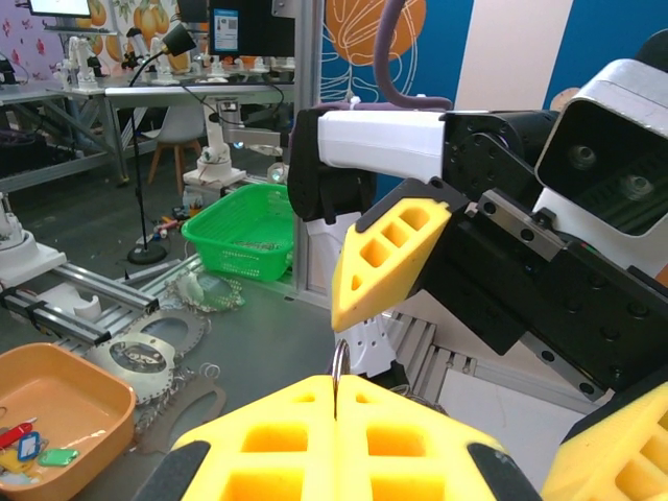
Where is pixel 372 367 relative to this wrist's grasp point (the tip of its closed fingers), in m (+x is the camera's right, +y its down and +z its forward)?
(0.046, 0.104, 0.387)

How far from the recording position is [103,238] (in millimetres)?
2704

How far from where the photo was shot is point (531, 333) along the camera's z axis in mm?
183

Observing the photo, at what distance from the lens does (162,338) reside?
0.731m

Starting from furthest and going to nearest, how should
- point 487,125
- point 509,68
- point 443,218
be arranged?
1. point 509,68
2. point 487,125
3. point 443,218

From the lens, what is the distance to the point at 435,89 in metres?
0.634

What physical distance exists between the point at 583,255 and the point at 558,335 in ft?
0.126

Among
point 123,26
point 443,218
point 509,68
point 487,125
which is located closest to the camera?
point 443,218

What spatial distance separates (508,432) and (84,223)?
308.5 cm

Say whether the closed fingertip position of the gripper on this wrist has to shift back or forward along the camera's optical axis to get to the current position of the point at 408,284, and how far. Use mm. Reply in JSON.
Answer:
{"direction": "forward", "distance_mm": 95}

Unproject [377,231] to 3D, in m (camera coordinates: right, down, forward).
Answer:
(0.018, -0.008, 0.164)

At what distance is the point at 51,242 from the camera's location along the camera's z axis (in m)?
2.630

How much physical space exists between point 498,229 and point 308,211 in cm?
29.4

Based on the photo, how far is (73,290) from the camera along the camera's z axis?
846 mm

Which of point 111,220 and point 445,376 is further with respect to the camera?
point 111,220

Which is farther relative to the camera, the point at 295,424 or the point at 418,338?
the point at 418,338

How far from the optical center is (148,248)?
260.0 centimetres

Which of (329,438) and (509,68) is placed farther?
(509,68)

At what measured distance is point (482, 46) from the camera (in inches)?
22.92

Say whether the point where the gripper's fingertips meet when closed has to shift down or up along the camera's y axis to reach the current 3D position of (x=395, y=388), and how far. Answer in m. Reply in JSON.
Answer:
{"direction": "down", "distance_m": 0.133}

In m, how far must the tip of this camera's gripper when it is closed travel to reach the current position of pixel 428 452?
0.032

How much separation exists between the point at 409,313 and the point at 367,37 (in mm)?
511

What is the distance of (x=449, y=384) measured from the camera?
26.76 inches

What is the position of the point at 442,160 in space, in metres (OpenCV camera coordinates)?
(0.077, -0.063, 0.286)

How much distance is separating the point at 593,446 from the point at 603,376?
1.55 inches

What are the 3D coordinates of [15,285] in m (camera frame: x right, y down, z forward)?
(-0.635, 0.070, 0.813)

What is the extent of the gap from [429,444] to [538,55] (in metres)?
0.635
